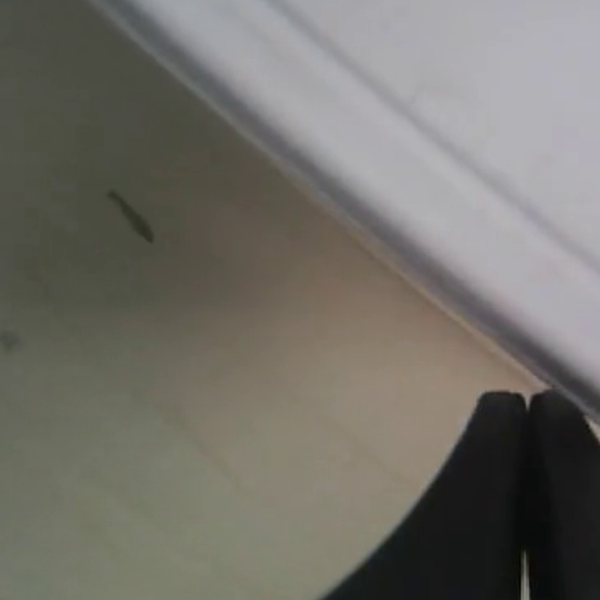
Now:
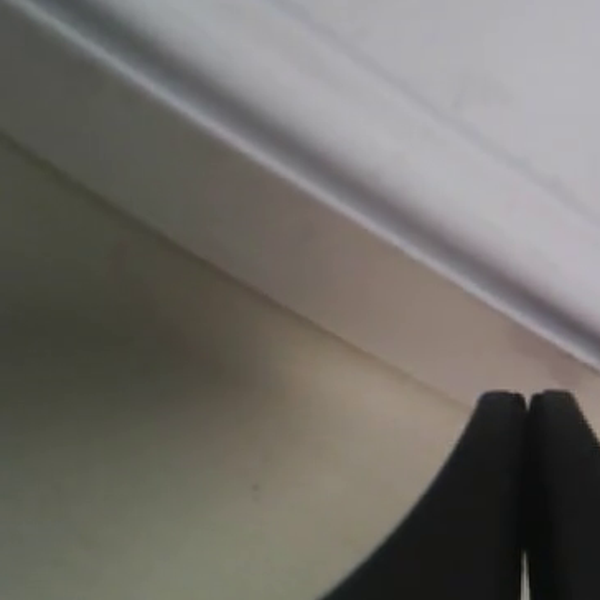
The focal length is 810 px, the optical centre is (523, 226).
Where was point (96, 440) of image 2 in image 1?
out of view
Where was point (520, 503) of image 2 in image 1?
on the gripper
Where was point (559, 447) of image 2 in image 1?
on the gripper
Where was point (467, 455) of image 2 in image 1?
on the gripper
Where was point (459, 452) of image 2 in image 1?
on the gripper
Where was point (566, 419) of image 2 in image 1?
on the gripper
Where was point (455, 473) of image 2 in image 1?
on the gripper
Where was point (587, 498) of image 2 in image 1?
on the gripper
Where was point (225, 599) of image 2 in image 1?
out of view
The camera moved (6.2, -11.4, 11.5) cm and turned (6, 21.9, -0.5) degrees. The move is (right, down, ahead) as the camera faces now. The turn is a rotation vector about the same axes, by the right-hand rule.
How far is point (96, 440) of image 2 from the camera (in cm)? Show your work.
Match in image 1: out of view, so can't triangulate
Estimated depth ~ 12.8 cm
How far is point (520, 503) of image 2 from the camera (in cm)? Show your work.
Match in image 1: it moves with the camera, so can't triangulate
Estimated depth ~ 9.1 cm
